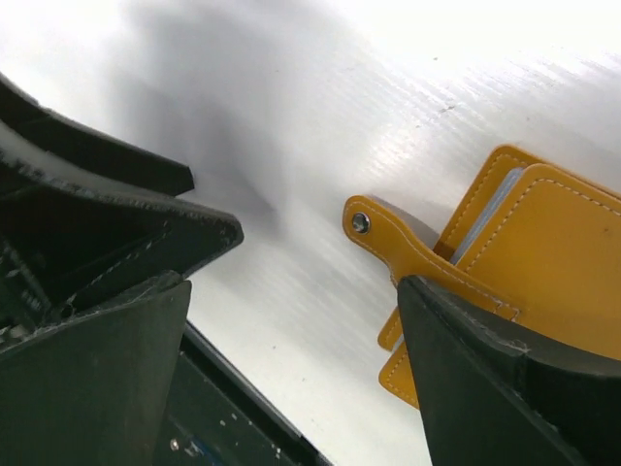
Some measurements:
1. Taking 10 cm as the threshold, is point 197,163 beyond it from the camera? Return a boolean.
True
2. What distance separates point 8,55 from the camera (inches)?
11.5 in, roughly.
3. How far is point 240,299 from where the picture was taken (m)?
0.241 m.
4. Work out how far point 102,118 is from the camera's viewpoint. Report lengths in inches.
About 10.2 in.
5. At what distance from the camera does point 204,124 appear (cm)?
I'd say 21.8 cm.
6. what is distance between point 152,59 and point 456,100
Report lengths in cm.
I'd say 16.2 cm.
